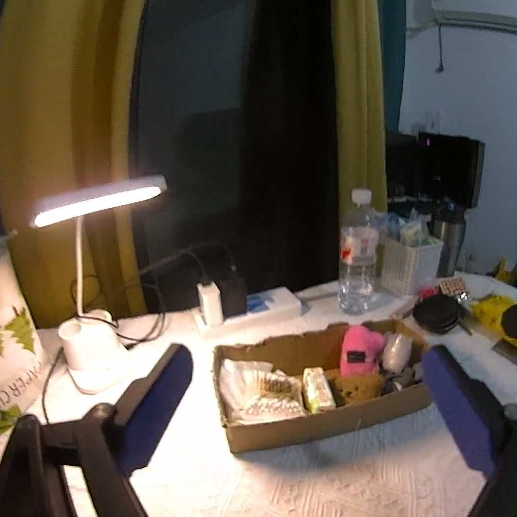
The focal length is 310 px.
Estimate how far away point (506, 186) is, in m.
1.79
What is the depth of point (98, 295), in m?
0.54
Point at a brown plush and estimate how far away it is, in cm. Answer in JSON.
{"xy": [355, 389], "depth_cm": 33.4}
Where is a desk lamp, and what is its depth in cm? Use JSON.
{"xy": [93, 349], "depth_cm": 35.1}
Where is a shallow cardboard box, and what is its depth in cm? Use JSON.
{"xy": [292, 353], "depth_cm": 39.2}
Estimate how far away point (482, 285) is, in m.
0.57
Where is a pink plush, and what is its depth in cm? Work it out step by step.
Location: (361, 342)
Edge pixels: (341, 347), (376, 358)
Apparent size = sqrt((376 - 341)^2 + (358 - 347)^2) = 37 px
Real size ≈ 4.8 cm
Depth = focal length * real size / apparent size = 310 * 4.8 / 37 = 40.2 cm
